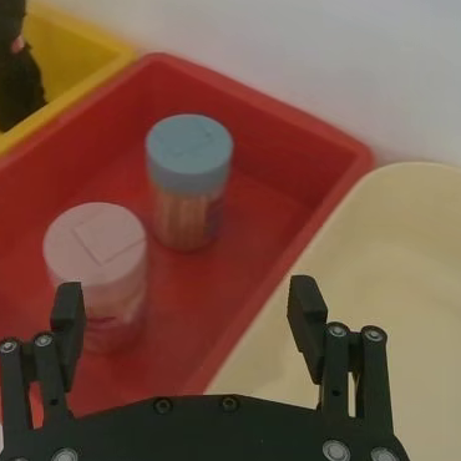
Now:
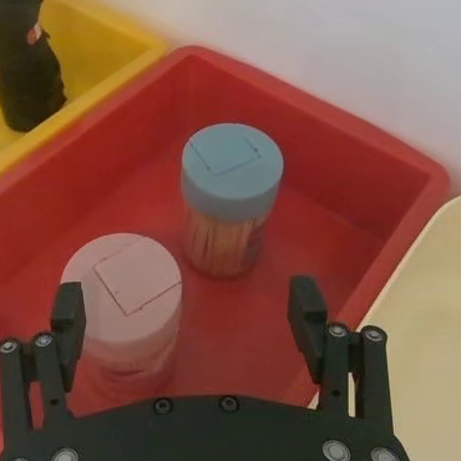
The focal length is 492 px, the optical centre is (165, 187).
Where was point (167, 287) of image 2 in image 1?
[135, 243]
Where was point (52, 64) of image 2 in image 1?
[34, 71]
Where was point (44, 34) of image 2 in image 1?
[26, 45]
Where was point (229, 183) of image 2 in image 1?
[186, 161]
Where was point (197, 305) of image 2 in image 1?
[165, 274]
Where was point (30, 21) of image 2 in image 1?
[14, 33]
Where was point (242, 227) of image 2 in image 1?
[199, 200]
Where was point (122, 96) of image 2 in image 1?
[96, 95]
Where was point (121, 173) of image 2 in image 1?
[97, 165]
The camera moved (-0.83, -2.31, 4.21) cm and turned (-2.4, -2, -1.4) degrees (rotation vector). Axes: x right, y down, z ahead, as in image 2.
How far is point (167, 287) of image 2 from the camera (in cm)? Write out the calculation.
Match in image 1: (135, 243)
Lens distortion: small
Corrected for the turn = (135, 243) rotated by (2.4, 2, 1.4) degrees = (151, 222)
Shift in y = 222 - 287 = -65 px
Pixels from centre = 222 - 187 = 35 px
Depth = (focal length × move down - pixels from centre × move ahead) / shift = (492 × (-2.31) - 35 × 4.21) / (-65) = (-1136.52 - 147.35) / (-65) = -1283.87 / (-65) = 19.8 cm
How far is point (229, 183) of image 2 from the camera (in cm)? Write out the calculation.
Match in image 1: (186, 161)
Lens distortion: small
Corrected for the turn = (186, 161) rotated by (2.4, 2, 1.4) degrees = (204, 141)
Shift in y = 141 - 183 = -42 px
Pixels from centre = 141 - 187 = -46 px
Depth = (focal length × move down - pixels from centre × move ahead) / shift = (492 × (-2.31) - (-46) × 4.21) / (-42) = (-1136.52 - (-193.66)) / (-42) = -942.86 / (-42) = 22.4 cm
